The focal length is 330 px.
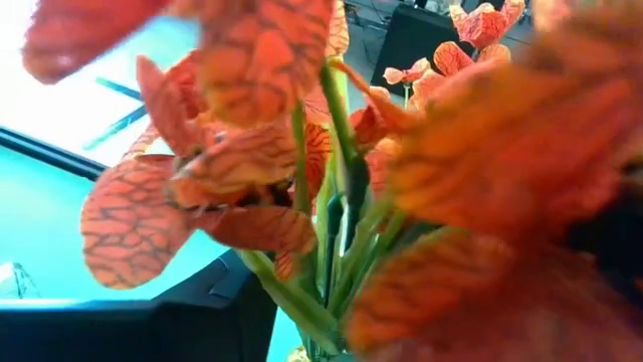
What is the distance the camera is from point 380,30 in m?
2.631

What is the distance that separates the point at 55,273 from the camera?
1.105ft

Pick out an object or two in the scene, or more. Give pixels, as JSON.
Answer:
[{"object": "orange petals", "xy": [241, 151]}]

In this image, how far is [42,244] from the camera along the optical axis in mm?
355

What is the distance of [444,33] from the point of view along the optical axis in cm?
216.0

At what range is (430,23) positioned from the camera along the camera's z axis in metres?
2.168

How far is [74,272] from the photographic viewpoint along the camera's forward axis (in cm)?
34.0

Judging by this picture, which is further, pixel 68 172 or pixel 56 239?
pixel 68 172

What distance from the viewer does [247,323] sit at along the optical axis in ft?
0.215

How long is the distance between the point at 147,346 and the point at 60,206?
0.462 meters

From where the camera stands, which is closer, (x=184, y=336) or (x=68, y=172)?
(x=184, y=336)

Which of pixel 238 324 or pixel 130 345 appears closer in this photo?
pixel 130 345

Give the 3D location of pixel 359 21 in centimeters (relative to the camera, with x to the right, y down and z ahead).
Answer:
(32.3, -128.7, 269.7)

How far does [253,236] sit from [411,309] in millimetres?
40

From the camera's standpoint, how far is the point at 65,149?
17.28 inches

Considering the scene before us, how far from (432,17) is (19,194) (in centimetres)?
243.3

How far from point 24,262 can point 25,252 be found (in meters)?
0.013

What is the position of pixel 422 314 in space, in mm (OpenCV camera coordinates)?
(18, 24, 58)
